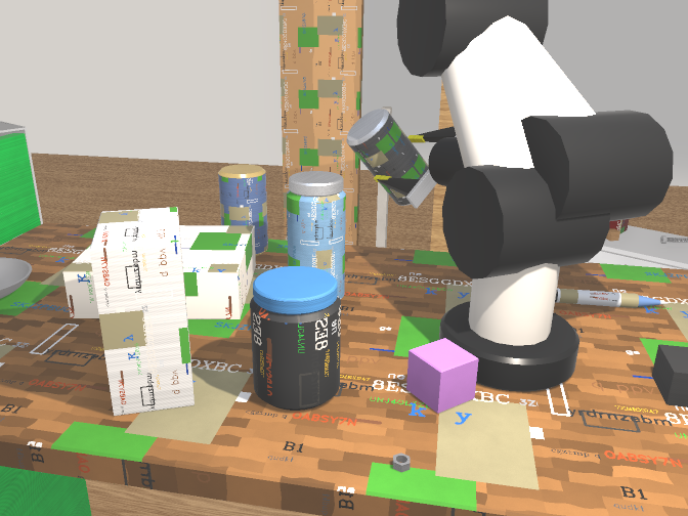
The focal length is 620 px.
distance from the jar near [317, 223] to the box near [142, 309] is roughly 246 mm
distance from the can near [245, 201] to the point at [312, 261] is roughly 190 mm
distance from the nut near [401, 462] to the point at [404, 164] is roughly 426 mm
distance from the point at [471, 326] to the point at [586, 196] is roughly 169 mm
